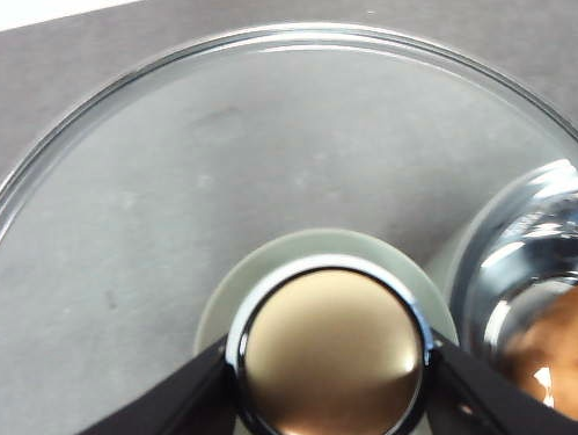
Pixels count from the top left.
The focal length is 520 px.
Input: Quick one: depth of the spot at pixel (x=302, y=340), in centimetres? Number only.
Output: 10.5
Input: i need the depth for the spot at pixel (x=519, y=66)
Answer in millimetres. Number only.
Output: 507
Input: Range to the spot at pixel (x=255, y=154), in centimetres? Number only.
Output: 48.9
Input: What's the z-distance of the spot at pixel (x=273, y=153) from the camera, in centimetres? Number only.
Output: 48.9
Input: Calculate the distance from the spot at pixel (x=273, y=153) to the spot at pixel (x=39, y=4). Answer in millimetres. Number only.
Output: 276
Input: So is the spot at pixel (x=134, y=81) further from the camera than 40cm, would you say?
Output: nope
